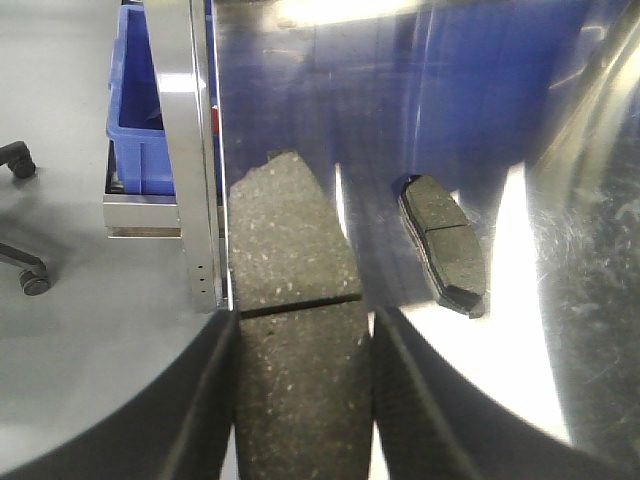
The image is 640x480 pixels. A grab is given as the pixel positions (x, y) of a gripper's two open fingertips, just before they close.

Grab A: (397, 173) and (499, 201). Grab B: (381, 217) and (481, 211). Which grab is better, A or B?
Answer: B

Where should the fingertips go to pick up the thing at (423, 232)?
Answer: [[404, 241], [480, 230]]

